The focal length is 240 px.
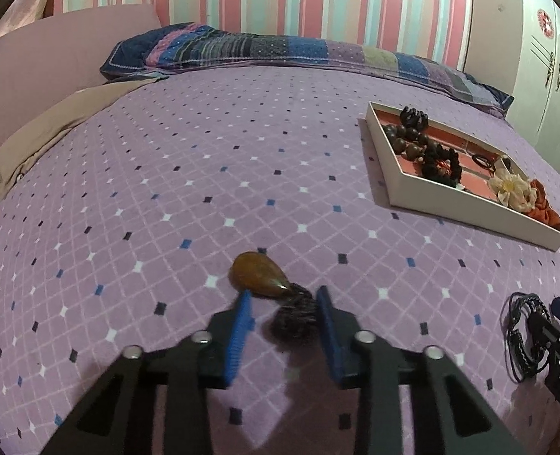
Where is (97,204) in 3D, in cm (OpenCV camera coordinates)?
(-18.8, -2.4, 18.9)

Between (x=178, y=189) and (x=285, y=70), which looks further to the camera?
(x=285, y=70)

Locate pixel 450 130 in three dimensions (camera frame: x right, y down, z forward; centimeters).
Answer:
(31.3, -17.9, 32.4)

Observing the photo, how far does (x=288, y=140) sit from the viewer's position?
285 millimetres

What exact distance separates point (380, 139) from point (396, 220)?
4.64 inches

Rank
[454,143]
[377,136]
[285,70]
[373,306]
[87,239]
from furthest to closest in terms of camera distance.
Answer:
[285,70] → [454,143] → [377,136] → [87,239] → [373,306]

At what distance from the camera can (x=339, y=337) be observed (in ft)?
0.252

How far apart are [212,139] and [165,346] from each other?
0.254 meters

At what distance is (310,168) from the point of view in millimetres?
239

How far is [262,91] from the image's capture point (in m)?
0.477

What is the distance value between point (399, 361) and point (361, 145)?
10.96 inches

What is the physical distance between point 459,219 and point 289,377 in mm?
211

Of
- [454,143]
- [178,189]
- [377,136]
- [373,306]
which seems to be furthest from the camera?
[454,143]

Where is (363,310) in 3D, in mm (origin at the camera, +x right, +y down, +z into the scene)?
(49, 49, 128)

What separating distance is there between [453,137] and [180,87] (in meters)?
0.688

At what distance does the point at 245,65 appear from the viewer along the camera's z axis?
81.1 cm

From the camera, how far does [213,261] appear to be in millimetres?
149

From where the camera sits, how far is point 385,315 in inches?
4.93

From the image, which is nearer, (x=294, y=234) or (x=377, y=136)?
(x=294, y=234)

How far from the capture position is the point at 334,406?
88 millimetres

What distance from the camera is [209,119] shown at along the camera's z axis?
34.7cm

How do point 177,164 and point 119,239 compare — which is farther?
point 177,164

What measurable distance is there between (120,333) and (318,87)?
61.7 cm
